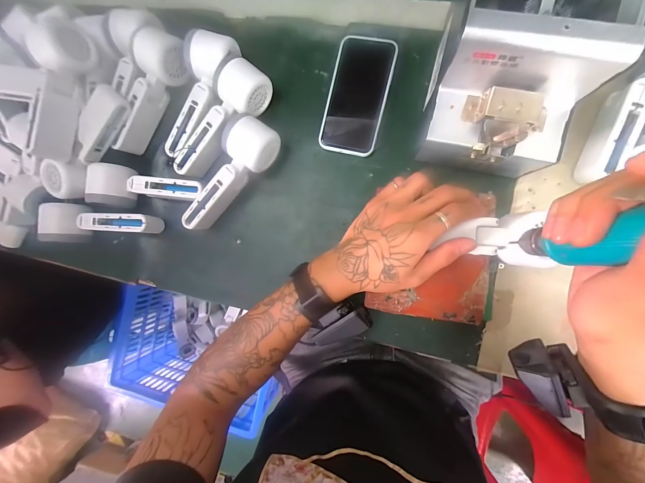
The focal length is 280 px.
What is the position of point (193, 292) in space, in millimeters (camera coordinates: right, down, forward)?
(-192, 76, 414)

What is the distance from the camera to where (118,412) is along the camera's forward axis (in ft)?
3.637

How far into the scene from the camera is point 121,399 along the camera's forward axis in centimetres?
111.1

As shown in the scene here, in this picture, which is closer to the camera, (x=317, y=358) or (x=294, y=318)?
(x=294, y=318)

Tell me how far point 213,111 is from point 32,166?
0.252 m

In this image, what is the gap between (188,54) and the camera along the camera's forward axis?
0.339 meters

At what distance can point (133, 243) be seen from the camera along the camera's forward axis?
409 mm

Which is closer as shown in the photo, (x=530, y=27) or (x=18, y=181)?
(x=530, y=27)

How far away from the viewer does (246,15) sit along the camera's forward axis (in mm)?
382

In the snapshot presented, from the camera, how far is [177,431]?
28.0 centimetres

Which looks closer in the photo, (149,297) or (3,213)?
(3,213)

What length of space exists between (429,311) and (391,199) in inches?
5.31

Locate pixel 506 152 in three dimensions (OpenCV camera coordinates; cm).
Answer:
(18.2, -8.8, 27.5)

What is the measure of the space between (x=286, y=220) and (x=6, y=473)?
1.469 metres

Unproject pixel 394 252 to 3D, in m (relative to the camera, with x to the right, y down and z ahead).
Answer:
(0.070, 0.011, 0.271)

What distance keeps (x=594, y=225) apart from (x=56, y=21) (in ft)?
1.807

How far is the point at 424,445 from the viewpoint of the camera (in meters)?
0.335

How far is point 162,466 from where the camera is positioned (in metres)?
0.253

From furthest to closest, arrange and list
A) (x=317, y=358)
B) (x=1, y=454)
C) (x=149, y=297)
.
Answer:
(x=1, y=454) → (x=149, y=297) → (x=317, y=358)

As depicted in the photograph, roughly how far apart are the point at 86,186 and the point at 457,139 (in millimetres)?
453

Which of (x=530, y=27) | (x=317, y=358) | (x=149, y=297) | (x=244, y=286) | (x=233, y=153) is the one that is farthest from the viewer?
(x=149, y=297)

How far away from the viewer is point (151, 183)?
1.207 feet

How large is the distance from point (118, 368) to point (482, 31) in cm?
100.7
